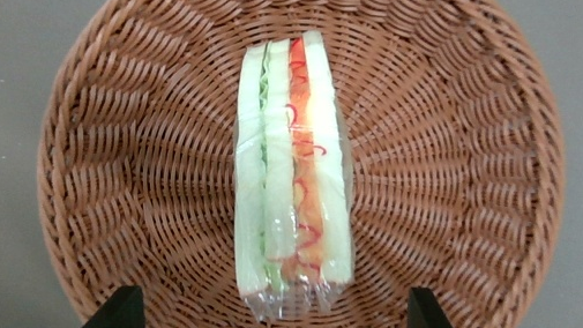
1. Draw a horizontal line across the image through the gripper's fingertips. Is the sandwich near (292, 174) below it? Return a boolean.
False
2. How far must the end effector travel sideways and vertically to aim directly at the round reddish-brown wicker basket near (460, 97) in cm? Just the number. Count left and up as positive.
(-10.7, +6.5)
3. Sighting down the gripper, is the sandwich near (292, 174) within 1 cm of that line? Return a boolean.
False
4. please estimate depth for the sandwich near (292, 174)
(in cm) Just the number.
19.3
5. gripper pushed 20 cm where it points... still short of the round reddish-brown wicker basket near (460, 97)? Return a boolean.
False
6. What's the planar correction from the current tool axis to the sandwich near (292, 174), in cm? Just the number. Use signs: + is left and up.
(-0.4, +3.6)
